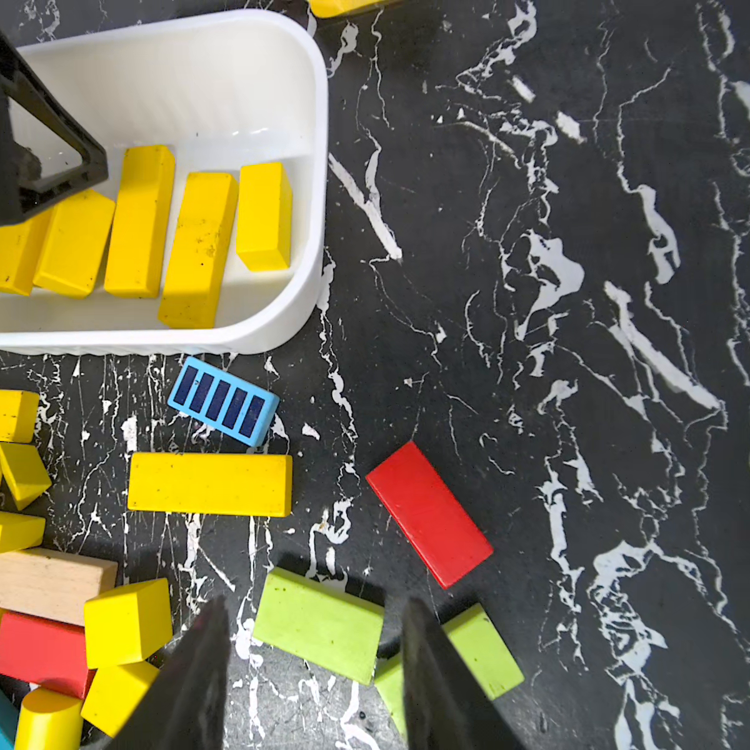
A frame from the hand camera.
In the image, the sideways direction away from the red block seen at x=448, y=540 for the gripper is left.
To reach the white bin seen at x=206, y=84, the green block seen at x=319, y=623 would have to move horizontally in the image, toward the left.
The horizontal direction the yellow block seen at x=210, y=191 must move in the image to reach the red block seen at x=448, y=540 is right.
